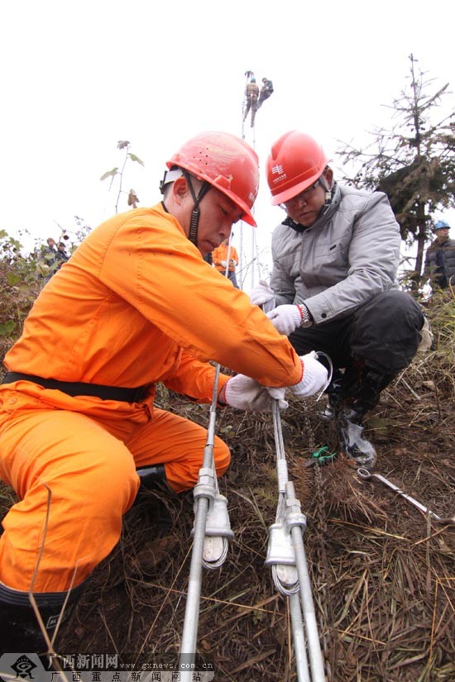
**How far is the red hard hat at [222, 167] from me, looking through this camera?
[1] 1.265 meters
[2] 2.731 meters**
1

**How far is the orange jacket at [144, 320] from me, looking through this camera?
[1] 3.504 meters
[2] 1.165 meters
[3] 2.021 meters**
2

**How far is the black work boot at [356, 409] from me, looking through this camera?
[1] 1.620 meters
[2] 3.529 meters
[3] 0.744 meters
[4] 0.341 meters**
1

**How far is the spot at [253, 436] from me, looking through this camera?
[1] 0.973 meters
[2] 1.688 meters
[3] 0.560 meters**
2

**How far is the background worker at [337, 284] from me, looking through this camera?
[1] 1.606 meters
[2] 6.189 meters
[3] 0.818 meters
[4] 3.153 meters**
1

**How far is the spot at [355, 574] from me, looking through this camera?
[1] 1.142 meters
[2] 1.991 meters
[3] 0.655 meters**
1

